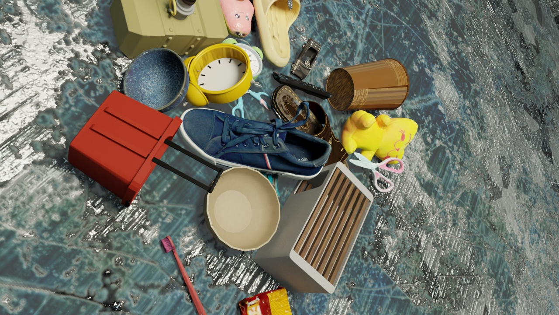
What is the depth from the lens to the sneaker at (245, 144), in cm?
73.9
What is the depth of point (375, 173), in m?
0.964
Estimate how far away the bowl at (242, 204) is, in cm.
73.6
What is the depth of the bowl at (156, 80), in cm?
69.5
